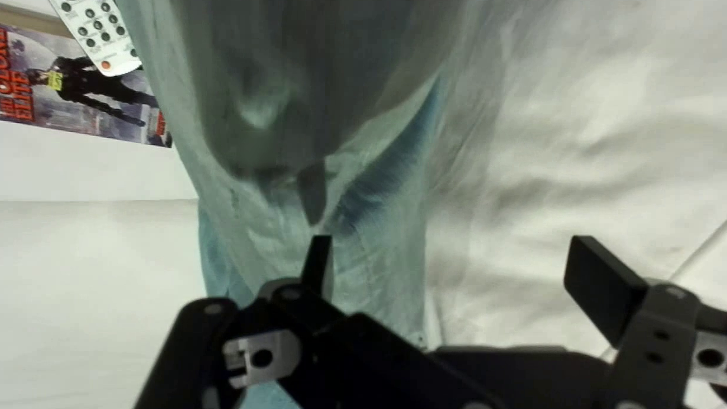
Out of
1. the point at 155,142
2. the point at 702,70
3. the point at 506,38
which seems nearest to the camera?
the point at 702,70

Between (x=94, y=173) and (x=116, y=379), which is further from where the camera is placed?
(x=116, y=379)

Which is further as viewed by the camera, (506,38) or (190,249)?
(190,249)

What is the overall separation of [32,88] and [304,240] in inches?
15.30

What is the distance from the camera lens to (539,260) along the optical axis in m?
0.319

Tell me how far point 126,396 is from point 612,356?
0.969 m

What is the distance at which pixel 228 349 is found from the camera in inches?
3.99

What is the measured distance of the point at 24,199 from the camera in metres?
0.541

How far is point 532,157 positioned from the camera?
298 millimetres

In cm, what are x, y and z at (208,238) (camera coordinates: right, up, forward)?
(-19.0, -4.2, 53.4)

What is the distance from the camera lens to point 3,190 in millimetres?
525

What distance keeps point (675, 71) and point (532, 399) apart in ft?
0.749

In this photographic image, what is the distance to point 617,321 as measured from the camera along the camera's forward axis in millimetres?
128

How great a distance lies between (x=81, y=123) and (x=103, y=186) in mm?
122

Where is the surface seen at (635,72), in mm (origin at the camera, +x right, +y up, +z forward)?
(151, 73, 240)

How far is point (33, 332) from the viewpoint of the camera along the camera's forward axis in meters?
0.714

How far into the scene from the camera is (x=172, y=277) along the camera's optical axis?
2.270 feet
